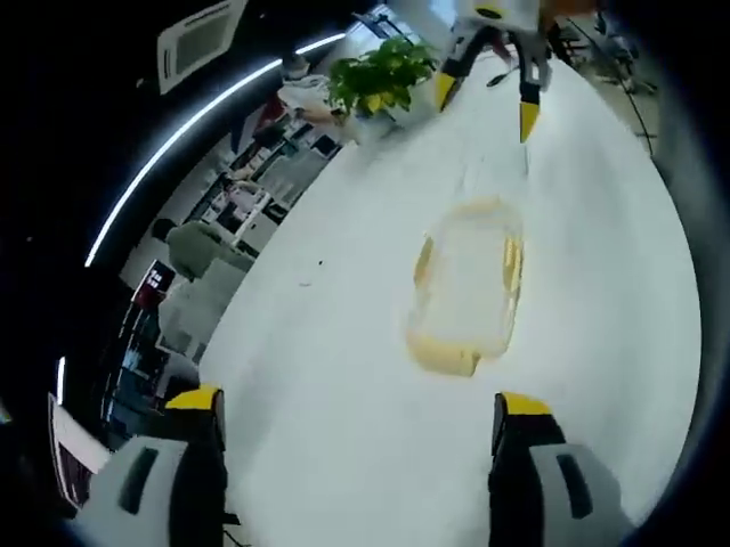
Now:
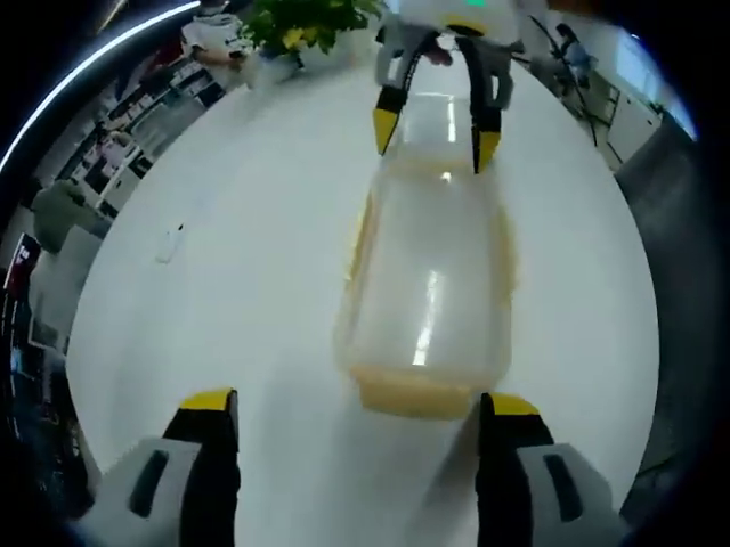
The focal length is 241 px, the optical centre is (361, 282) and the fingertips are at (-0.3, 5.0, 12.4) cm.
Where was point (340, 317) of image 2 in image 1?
[409, 312]
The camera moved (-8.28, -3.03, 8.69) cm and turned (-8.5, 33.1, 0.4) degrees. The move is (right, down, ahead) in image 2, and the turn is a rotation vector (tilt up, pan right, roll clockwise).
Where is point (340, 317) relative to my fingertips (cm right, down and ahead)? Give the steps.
In image 1: (409, 312)
Lens distortion: small
Corrected for the turn = (409, 312) rotated by (8.5, -33.1, -0.4) degrees = (264, 276)
Shift in x = 264 - 340 = -76 px
Pixels from centre = 264 - 361 = -97 px
Depth = (focal length * move right - pixels from centre * move ahead) / shift = (241 * (-8.28) - (-97) * 8.69) / (-76) = (-1995.48 - (-842.93)) / (-76) = -1152.55 / (-76) = 15.2 cm
Right of the camera = (x - centre x) * depth / focal length = (340 - 361) * 15.2 / 241 = -1.3 cm
Down from the camera = (y - centre y) * depth / focal length = (317 - 282) * 15.2 / 241 = 2.2 cm
Offset = (right, down, depth) - fingertips = (-1.3, 2.2, 15.2) - (-0.3, 5.0, 12.4) = (-1.0, -2.8, 2.8) cm
Between the fingers? no
